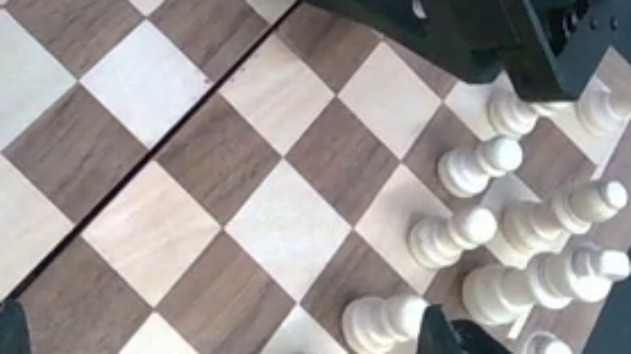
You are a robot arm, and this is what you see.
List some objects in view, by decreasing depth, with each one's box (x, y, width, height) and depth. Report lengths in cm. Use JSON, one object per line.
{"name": "white chess piece", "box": [438, 136, 84, 61], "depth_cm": 28.0}
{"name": "white chess piece", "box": [409, 206, 88, 64], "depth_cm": 26.6}

